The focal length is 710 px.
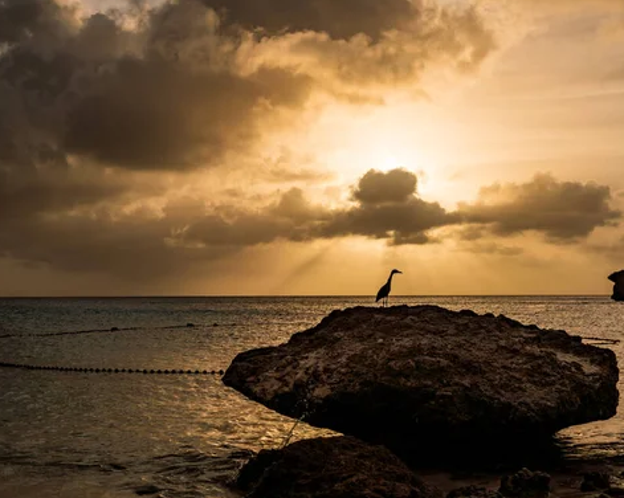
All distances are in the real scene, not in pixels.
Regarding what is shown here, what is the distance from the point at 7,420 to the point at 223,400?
19.0 feet

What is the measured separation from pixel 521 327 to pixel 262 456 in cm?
794

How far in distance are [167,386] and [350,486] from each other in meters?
16.4

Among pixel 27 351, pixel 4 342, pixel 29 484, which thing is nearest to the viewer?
pixel 29 484

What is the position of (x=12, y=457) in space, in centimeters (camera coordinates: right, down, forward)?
(-566, 395, 1359)

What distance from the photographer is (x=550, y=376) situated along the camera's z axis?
13.5m

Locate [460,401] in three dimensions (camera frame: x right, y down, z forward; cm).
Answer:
(262, 271, 1243)

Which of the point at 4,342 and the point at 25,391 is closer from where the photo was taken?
the point at 25,391

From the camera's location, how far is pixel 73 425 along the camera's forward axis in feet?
56.2

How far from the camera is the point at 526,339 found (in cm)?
1530

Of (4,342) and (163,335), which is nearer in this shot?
(4,342)

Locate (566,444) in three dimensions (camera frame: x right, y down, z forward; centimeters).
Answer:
(539, 415, 1482)

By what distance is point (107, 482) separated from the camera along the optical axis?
11.7m

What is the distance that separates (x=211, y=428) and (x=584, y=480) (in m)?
8.60

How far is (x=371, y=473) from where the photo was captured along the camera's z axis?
10.1 metres

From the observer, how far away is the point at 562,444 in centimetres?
1481

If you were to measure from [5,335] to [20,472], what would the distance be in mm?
49044

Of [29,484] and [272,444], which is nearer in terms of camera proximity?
[29,484]

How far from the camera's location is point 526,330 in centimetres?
1633

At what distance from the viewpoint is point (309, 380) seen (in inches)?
553

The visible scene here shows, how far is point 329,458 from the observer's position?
1058 cm

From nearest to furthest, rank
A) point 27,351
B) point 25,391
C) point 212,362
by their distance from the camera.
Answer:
point 25,391
point 212,362
point 27,351

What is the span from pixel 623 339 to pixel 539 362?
42.2m
